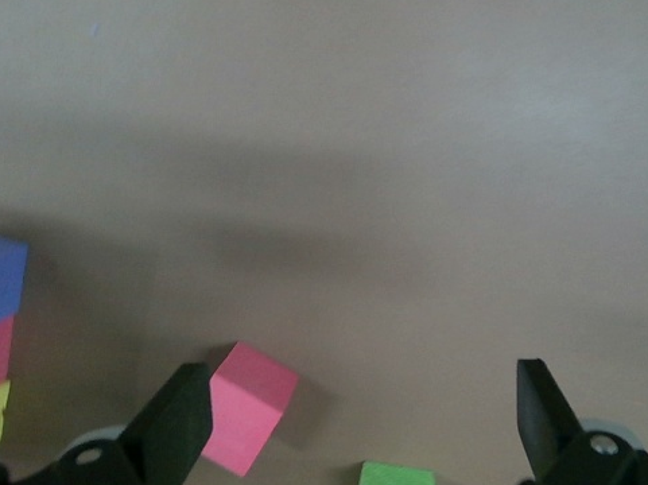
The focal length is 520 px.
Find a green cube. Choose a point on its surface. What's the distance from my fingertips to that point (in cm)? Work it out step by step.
Where the fingertips would meet: pixel (365, 367), depth: about 16.4 cm
Green cube: pixel (379, 472), depth: about 43.6 cm
Forward = object depth - fingertip depth = 43.6 - 16.4 = 27.2 cm
Right of the fingertips: about -0.6 cm
Down from the fingertips: about 18.9 cm
Distance = sqrt(forward^2 + right^2 + down^2) = sqrt(27.2^2 + (-0.6)^2 + 18.9^2) = 33.1 cm
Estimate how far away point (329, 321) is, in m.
0.434
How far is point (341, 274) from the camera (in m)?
0.430
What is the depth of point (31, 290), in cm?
43.3
